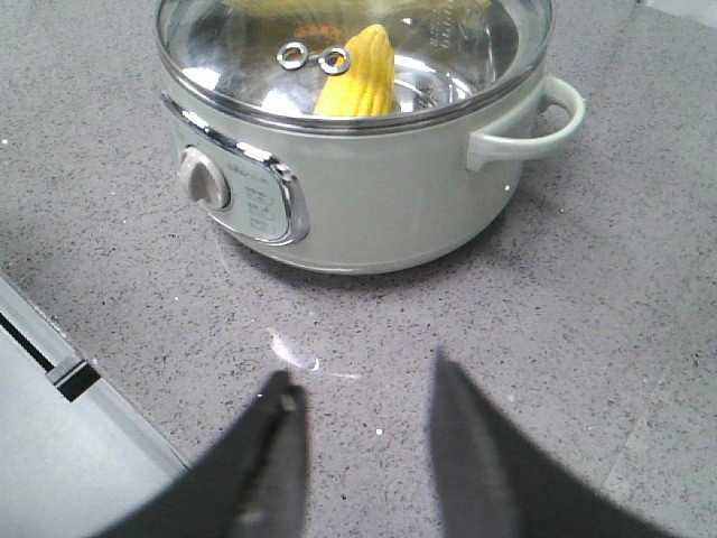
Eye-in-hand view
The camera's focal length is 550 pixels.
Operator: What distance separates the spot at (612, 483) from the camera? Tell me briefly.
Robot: It's 29.3 cm away.
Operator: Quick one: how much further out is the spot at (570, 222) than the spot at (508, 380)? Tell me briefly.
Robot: The gap is 7.9 cm.
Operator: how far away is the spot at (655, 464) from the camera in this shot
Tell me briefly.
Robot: Depth: 29.9 cm.
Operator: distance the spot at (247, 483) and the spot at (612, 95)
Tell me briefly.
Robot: Roughly 53.1 cm in a straight line.
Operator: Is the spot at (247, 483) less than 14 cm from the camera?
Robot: yes
